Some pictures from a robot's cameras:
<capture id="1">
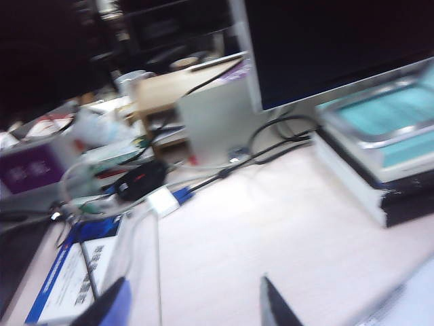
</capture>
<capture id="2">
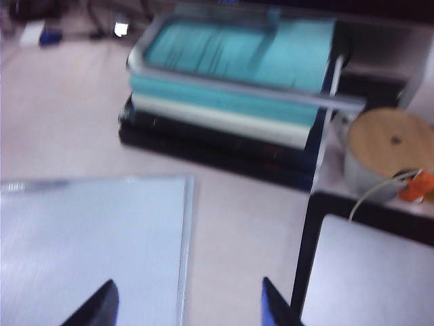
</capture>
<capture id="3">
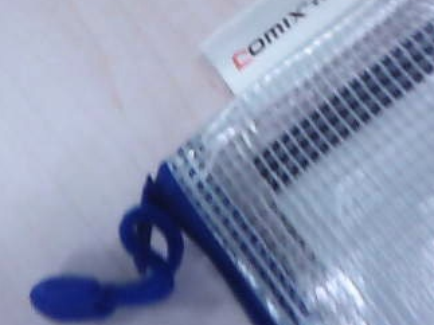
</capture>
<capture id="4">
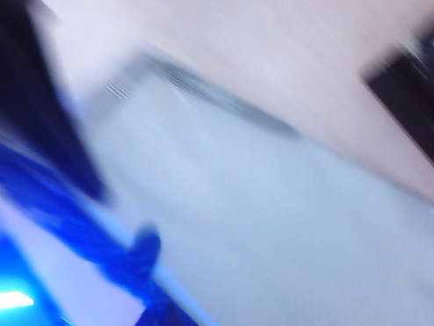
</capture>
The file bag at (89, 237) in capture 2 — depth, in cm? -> Roughly 40 cm from the viewpoint.
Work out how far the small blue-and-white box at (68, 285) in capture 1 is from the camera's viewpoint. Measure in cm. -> Somewhere near 43 cm.
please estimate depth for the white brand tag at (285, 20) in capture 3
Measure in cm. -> Estimated at 16 cm.
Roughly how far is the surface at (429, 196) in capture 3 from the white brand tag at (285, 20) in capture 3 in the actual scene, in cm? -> 6 cm
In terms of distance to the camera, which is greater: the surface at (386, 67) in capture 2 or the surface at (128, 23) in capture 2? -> The surface at (128, 23) in capture 2 lies farther out.
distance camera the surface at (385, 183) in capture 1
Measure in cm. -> Somewhere near 42 cm.
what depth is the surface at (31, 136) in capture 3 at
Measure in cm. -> The depth is 18 cm.
